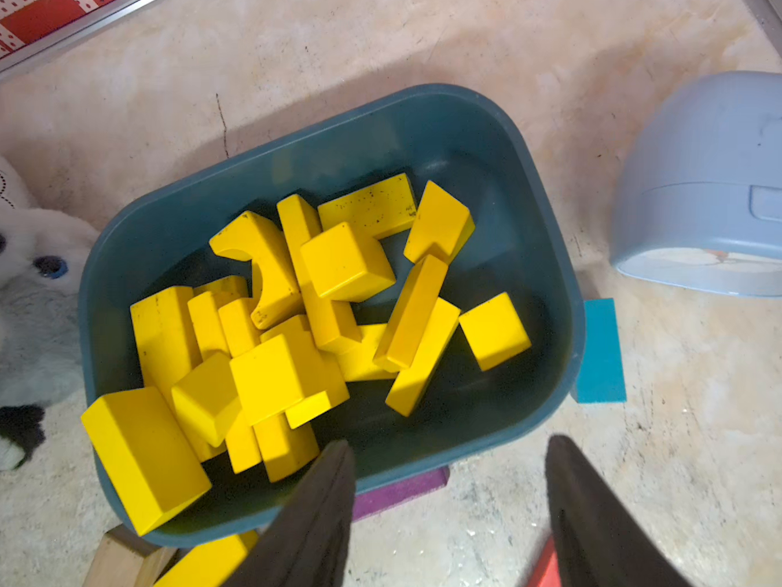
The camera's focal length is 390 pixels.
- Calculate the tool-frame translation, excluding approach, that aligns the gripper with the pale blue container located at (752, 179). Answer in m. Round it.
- Move 0.11m to the right and 0.05m up.
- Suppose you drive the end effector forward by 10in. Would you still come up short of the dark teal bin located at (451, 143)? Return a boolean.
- False
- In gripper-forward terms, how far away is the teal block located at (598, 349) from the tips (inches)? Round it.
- About 4in.
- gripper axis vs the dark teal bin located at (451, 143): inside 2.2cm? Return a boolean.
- False
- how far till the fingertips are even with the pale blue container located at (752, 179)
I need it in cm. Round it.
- About 8cm, forward only.
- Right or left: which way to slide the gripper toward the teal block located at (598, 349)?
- Pretty sure it's right.
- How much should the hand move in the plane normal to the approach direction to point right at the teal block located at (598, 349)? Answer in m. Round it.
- Go 0.08m to the right and 0.05m down.
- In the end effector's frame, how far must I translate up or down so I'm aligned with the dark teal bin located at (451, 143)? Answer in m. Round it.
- Move 0.04m up.
